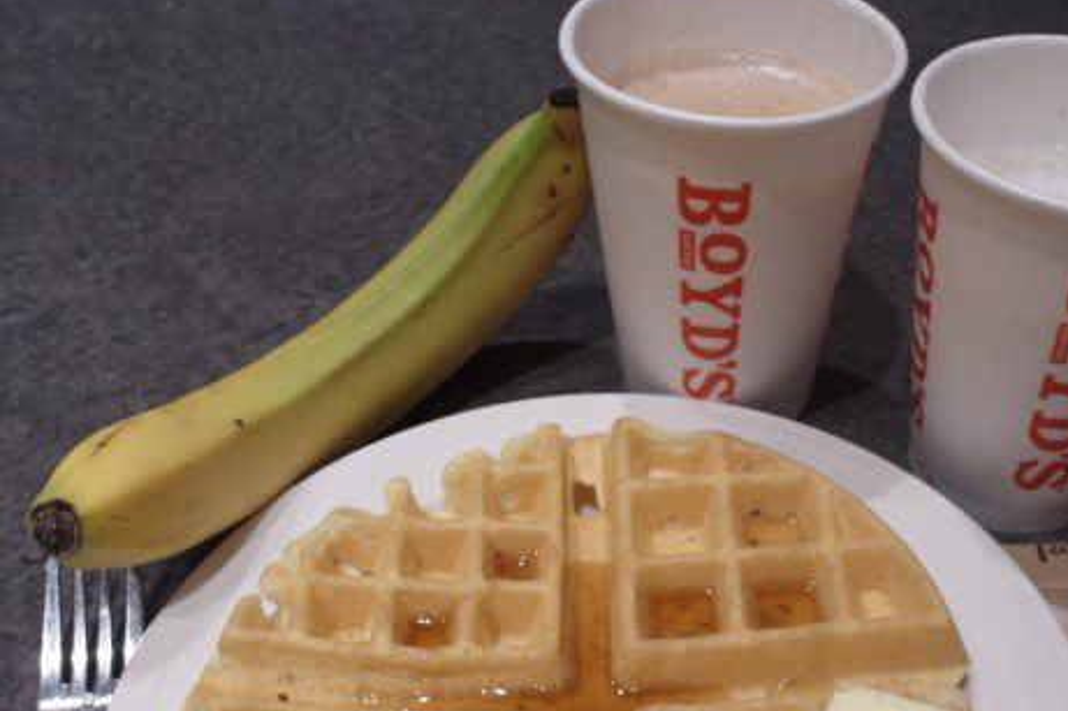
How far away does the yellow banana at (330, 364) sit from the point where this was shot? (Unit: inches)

Somewhere near 15.0 inches.

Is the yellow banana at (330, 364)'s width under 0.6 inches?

No.

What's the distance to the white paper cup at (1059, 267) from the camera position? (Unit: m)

About 0.341 meters.

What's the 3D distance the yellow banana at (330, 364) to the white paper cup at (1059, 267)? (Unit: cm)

Roughly 17.6 centimeters.

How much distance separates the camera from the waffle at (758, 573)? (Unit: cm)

The depth is 36.9 centimeters.

